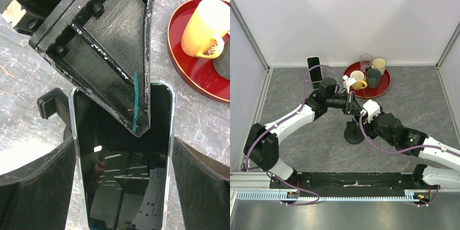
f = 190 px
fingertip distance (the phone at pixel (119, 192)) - 5.0 centimetres.
